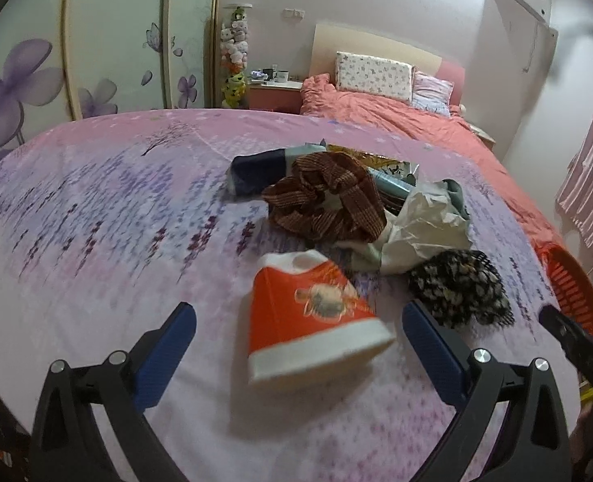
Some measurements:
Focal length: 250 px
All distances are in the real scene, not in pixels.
Q1. how far between the spot at pixel (122, 62) and the spot at pixel (407, 274)
Tell me briefly.
A1. About 141.5 cm.

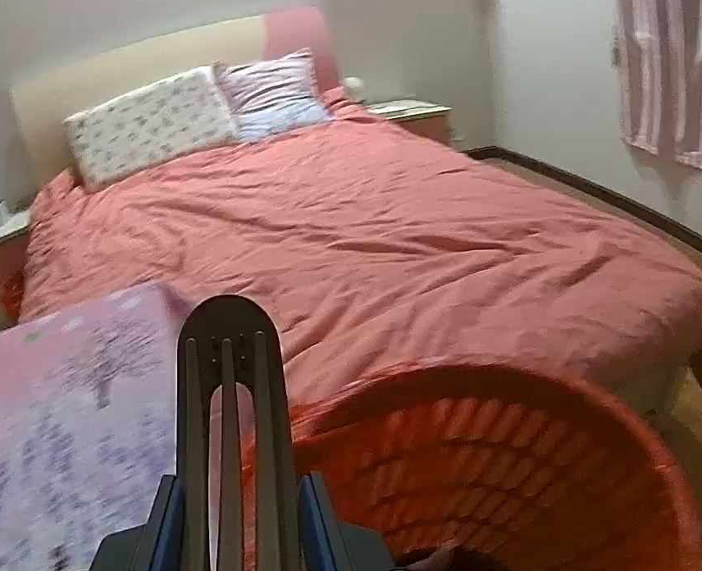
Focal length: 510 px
Q2. how far between the spot at pixel (569, 140) and the spot at pixel (618, 428)
Tell me briefly.
A2. About 277.5 cm.

